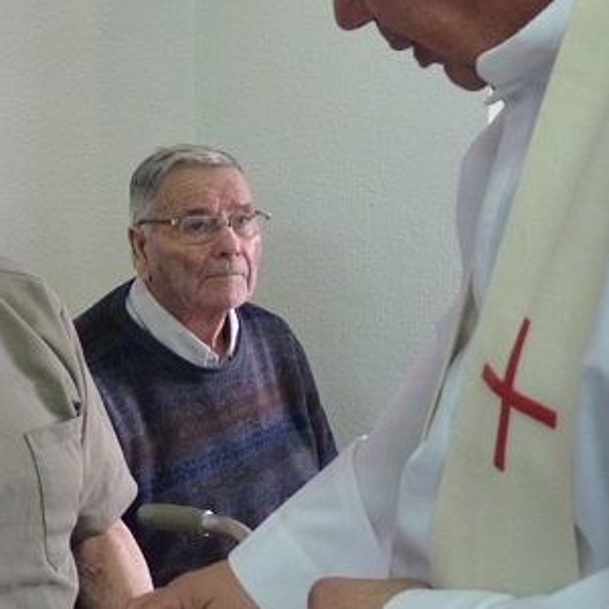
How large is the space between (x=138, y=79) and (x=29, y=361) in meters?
0.97

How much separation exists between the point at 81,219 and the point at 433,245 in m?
0.64

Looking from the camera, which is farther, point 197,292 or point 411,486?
point 197,292

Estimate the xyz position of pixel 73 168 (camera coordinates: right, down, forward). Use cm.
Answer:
(-41, -24, 224)

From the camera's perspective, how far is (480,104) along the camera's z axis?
7.35ft

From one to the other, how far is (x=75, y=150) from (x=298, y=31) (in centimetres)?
49

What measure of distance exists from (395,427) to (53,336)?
493 mm

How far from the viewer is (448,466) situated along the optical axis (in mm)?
992

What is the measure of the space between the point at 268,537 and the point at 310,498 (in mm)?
60

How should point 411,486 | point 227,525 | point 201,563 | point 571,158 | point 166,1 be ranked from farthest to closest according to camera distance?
point 166,1 → point 201,563 → point 227,525 → point 411,486 → point 571,158

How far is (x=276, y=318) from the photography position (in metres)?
2.29

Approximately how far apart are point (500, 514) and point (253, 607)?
43 cm

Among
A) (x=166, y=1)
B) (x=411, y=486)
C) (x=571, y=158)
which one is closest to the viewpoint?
(x=571, y=158)

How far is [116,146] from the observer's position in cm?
233

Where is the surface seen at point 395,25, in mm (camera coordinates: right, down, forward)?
(72, -222, 999)

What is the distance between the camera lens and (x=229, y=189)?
214cm

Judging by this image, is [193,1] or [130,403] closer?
[130,403]

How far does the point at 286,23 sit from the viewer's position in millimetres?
2406

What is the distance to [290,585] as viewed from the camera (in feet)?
4.19

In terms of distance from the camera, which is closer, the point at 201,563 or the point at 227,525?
the point at 227,525

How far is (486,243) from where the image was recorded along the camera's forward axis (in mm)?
1019

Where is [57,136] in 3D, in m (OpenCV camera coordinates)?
(-0.43, -0.29, 2.19)

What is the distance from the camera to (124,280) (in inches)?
94.6
